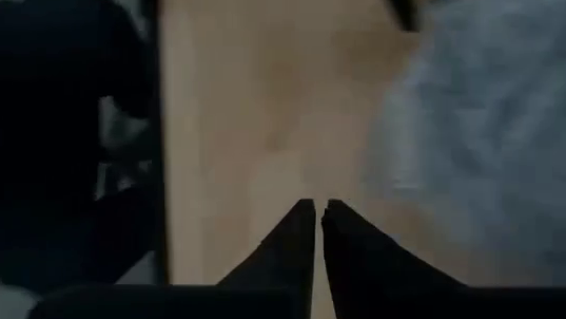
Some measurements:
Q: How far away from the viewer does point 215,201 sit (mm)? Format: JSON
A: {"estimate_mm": 259}
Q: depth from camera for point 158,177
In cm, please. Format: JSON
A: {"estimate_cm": 29.2}
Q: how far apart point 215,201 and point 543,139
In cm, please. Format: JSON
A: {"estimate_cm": 20.6}
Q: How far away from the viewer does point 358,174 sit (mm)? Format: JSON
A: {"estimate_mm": 211}
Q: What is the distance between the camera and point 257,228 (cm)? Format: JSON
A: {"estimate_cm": 23.9}
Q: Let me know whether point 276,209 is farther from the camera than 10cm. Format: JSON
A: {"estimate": true}
